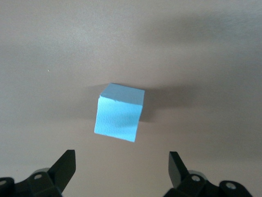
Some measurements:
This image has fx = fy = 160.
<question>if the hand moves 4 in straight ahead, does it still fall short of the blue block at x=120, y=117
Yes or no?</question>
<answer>No</answer>
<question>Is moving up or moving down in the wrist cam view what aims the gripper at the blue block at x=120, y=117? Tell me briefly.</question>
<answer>Move the hand up.</answer>
